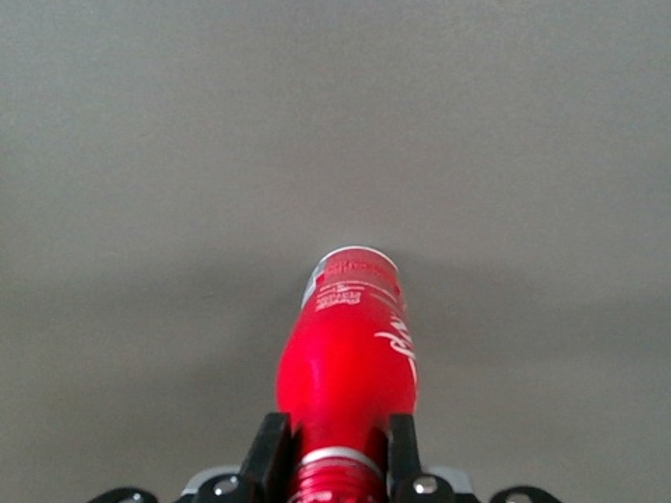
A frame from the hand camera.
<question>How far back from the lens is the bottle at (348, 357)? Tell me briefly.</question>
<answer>Looking through the camera, the bottle at (348, 357) is about 16.2 centimetres away.</answer>
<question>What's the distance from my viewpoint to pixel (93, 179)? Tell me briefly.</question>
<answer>From the viewpoint of this photo, pixel (93, 179) is 28.3 centimetres away.</answer>
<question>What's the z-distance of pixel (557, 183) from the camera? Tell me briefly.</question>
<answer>Pixel (557, 183) sits 27.2 centimetres from the camera.</answer>
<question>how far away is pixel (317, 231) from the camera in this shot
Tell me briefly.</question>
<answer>Relative to the camera, pixel (317, 231) sits at a depth of 28.3 centimetres.</answer>
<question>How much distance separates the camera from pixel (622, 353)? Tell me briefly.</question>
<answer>Seen from the camera, pixel (622, 353) lies at a depth of 29.2 centimetres.</answer>
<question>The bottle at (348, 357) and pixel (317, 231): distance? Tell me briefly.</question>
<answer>The vector from the bottle at (348, 357) to pixel (317, 231) has a length of 12.9 centimetres.</answer>
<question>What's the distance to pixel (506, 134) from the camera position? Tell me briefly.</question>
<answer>The range from the camera to pixel (506, 134) is 26.7 centimetres.</answer>
